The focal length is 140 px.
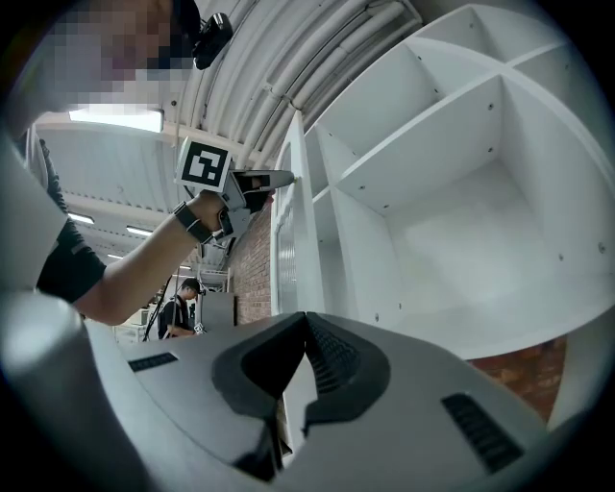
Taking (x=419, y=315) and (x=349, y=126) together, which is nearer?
(x=419, y=315)

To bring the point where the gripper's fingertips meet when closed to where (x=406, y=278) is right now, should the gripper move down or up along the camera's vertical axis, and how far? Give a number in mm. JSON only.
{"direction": "down", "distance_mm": 43}

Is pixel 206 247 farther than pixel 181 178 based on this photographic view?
Yes

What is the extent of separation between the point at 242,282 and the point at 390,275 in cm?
206.3

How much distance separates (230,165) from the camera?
6.94 inches

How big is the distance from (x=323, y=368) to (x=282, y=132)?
1287mm

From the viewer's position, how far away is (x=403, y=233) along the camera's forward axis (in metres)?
0.370

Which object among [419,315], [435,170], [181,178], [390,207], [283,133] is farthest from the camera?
[283,133]

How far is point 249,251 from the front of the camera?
1885mm

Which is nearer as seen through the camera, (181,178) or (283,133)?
(181,178)

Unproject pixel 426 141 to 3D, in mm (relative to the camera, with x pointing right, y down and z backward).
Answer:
(212, -181, -186)

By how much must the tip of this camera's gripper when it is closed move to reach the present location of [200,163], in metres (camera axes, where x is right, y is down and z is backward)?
(-0.132, -0.155, -0.043)

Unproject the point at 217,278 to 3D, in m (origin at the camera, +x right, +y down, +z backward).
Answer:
(-1.961, 0.776, -2.819)

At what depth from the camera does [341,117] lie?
1.309 ft

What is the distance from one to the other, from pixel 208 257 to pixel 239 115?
372.1cm

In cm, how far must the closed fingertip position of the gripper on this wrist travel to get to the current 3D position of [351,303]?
14.1

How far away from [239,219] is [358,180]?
0.247 metres

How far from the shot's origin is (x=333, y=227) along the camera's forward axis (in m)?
0.472

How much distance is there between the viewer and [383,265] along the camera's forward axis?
1.026 feet

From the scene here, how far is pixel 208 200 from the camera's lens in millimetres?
200

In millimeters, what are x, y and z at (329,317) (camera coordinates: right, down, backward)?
(15, 54, -98)

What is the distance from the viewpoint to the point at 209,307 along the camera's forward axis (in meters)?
1.775

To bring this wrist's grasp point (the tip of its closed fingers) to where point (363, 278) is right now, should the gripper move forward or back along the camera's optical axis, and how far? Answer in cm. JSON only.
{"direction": "forward", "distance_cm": 14.0}

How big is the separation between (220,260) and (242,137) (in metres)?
3.621

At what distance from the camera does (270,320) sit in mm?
91

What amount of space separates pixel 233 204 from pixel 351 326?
0.208 metres

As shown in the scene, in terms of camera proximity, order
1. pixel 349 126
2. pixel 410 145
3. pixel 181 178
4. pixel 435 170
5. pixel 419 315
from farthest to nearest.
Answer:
pixel 349 126 → pixel 419 315 → pixel 435 170 → pixel 410 145 → pixel 181 178
